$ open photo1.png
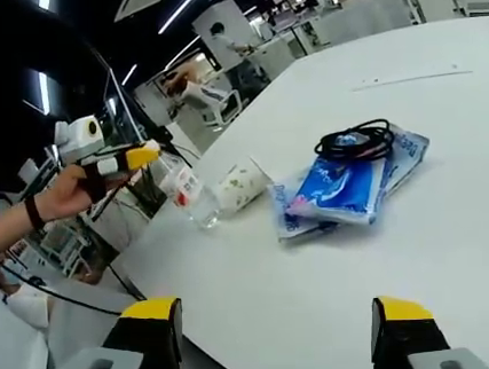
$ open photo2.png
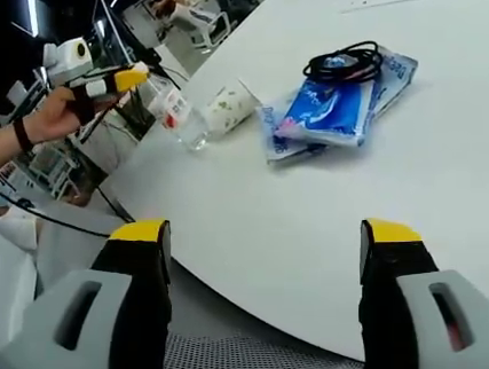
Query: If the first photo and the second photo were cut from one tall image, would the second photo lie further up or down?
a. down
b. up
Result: a
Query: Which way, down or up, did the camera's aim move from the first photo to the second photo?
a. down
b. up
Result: a
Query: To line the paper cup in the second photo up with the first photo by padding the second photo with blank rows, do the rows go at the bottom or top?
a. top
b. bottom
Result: a
